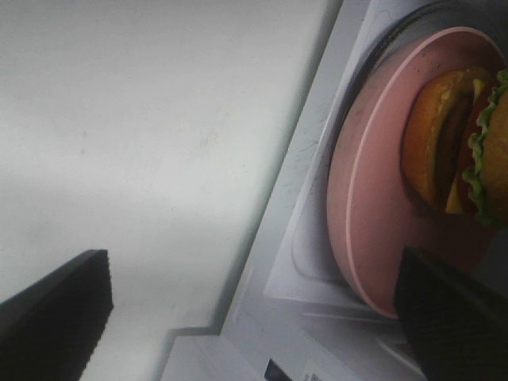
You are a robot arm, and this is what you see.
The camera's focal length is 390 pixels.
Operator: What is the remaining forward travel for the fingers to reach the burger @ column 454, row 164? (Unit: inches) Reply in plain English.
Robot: 6.2 in or so.
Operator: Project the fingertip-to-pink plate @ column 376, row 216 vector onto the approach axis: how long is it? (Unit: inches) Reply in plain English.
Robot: Estimated 6.6 in.
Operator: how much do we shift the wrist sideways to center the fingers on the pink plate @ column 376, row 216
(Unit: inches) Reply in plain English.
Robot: Close to 3.8 in right.
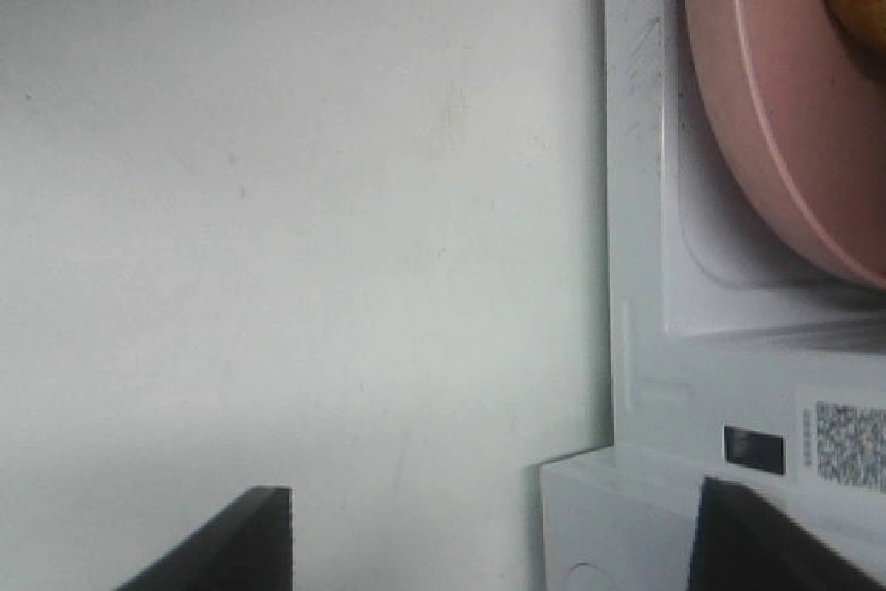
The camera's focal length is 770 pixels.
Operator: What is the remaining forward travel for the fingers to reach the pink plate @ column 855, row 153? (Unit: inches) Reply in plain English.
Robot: 7.8 in or so.
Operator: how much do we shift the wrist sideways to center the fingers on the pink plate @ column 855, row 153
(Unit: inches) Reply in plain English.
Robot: Close to 5.6 in right.
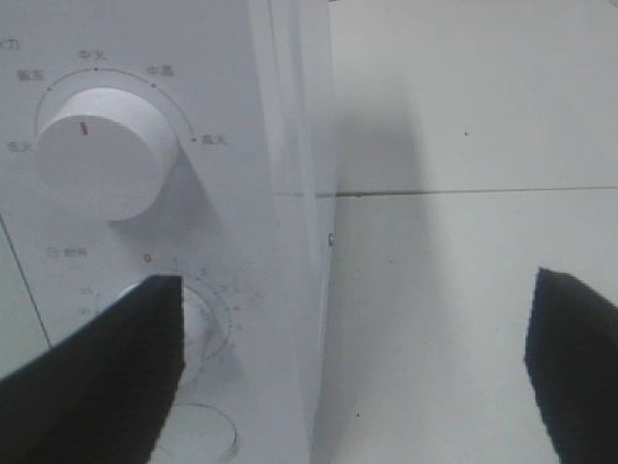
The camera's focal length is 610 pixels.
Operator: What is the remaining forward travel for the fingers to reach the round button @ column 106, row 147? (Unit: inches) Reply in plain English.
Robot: 2.6 in or so.
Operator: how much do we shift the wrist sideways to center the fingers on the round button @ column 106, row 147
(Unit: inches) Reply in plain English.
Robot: Close to 2.7 in left.
